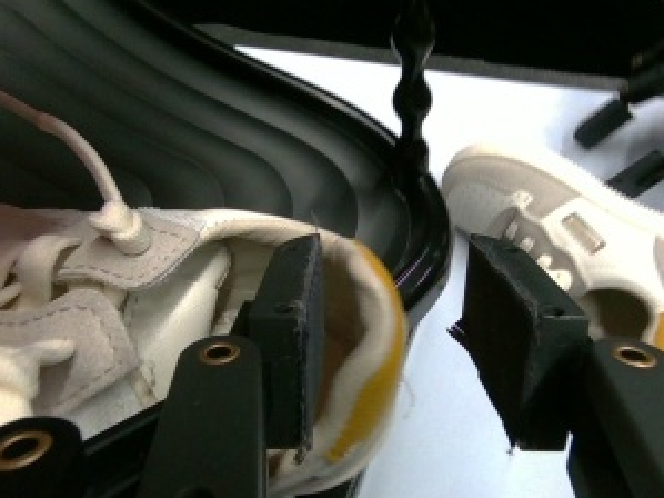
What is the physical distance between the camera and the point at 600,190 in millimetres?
258

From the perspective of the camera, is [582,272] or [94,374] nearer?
[94,374]

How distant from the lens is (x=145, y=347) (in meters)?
0.121

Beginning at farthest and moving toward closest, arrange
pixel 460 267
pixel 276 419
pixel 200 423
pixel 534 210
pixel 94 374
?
pixel 460 267 → pixel 534 210 → pixel 94 374 → pixel 276 419 → pixel 200 423

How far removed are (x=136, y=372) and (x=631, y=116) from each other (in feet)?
1.263

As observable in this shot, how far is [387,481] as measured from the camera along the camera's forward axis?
0.245 meters

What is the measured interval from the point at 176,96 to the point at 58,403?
171 mm

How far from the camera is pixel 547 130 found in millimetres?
388

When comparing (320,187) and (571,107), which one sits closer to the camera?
(320,187)

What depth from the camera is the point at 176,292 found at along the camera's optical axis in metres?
0.127

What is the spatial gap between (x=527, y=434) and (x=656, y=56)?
14.02 inches

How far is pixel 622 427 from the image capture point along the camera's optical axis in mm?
57

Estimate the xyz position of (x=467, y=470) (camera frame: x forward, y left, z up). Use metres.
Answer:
(0.243, -0.069, -0.112)

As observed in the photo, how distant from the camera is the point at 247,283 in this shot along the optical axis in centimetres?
14.4

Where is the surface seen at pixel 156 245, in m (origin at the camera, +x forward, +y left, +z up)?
(0.118, 0.042, 0.001)

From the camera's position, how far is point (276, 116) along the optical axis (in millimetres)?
235

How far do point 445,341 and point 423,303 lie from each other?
107 millimetres

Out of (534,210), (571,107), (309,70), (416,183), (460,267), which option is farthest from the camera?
(309,70)

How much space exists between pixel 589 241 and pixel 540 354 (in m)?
0.199

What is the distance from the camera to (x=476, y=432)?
9.97 inches

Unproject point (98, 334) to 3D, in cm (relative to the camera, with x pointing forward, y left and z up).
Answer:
(11.2, 5.3, -1.9)

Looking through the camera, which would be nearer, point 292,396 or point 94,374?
point 292,396

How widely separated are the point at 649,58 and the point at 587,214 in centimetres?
16.8
